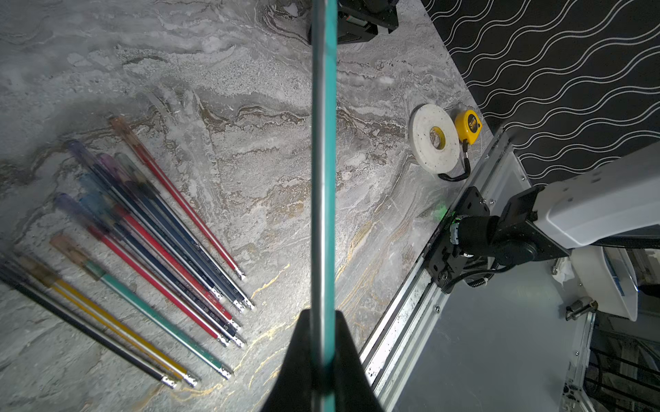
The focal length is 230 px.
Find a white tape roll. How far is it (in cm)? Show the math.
Location: (436, 156)
Opposite edges: (421, 106), (446, 172)
Span in pixels = √((446 − 421)² + (172 − 106)²) = 71 px
Actual span ≈ 12.0 cm
Distance = focal length × actual span ÷ span in pixels = 230 × 12.0 ÷ 71 = 38.9 cm
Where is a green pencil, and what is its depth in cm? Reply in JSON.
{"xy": [60, 242], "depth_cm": 19.5}
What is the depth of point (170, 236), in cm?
23.0
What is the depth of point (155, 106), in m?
0.239
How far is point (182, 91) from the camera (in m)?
0.252
